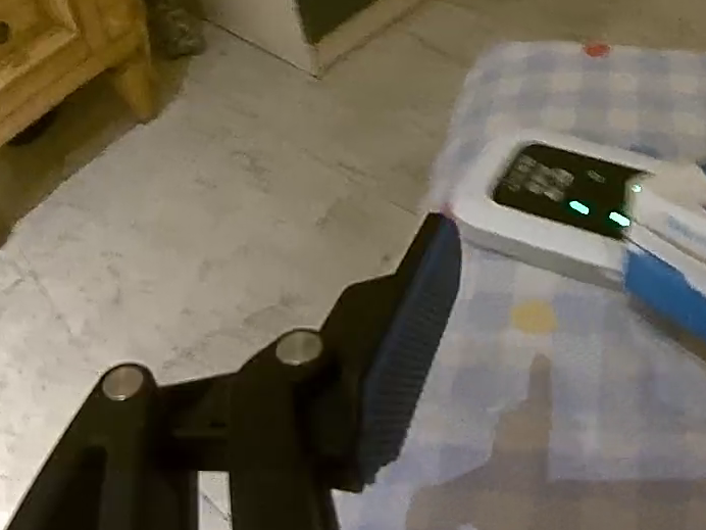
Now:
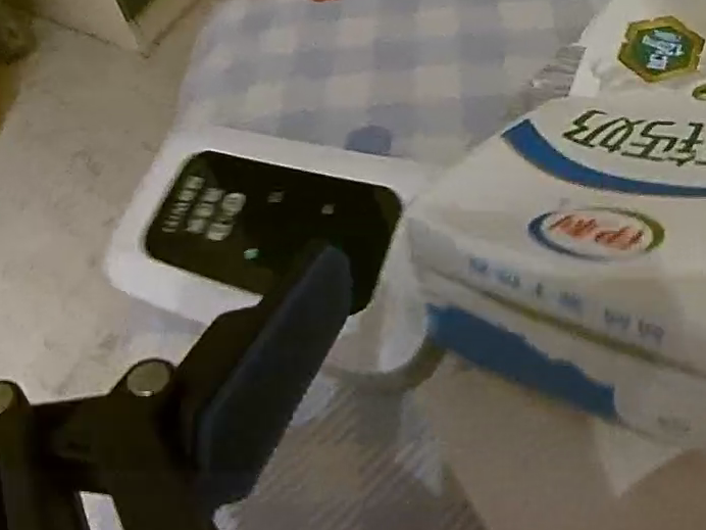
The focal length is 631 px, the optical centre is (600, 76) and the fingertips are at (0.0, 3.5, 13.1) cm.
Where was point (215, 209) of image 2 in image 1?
[549, 180]
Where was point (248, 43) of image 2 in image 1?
[535, 78]
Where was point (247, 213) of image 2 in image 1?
[574, 186]
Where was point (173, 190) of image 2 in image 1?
[513, 163]
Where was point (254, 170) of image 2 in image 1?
[577, 159]
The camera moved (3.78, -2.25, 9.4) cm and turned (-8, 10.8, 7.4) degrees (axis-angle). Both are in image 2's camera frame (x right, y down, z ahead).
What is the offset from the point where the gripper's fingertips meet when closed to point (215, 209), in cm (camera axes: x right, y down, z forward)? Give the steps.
Same point in image 1: (549, 180)
Lens distortion: too large to triangulate
Depth by eye ≈ 13.7 cm
Right of the camera ≈ -9.8 cm
Down from the camera ≈ 3.4 cm
From the fingertips = (right, down, depth) - fingertips = (-9.8, 3.4, 13.7) - (0.0, 3.5, 13.1) = (-9.8, -0.1, 0.6) cm
Would closing now pinch that exact spot? no
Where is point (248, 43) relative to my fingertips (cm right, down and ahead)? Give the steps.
Same point in image 1: (535, 78)
Lens distortion: too large to triangulate
Depth by eye ≈ 20.8 cm
Right of the camera ≈ -13.1 cm
Down from the camera ≈ -1.2 cm
From the fingertips = (right, down, depth) - fingertips = (-13.1, -1.2, 20.8) - (0.0, 3.5, 13.1) = (-13.1, -4.7, 7.7) cm
Would closing now pinch that exact spot? no
